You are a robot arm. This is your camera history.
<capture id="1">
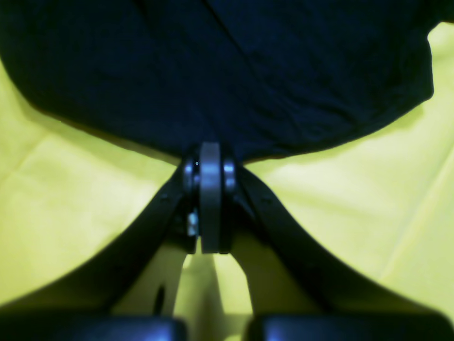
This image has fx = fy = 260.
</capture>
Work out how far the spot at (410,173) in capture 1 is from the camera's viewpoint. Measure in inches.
roughly 10.3 inches

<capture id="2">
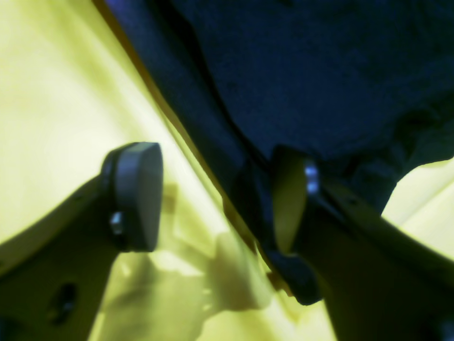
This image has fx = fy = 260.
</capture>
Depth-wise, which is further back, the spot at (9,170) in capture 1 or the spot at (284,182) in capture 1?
the spot at (284,182) in capture 1

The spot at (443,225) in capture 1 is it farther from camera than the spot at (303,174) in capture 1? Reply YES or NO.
YES

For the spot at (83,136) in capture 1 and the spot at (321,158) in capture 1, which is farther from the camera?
the spot at (321,158) in capture 1

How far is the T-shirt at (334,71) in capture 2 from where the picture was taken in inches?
roughly 7.4 inches

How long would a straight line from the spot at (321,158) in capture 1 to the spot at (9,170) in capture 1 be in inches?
roughly 9.0 inches

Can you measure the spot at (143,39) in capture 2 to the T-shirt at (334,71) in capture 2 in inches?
roughly 5.2 inches

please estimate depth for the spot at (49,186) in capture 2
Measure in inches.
roughly 6.2 inches

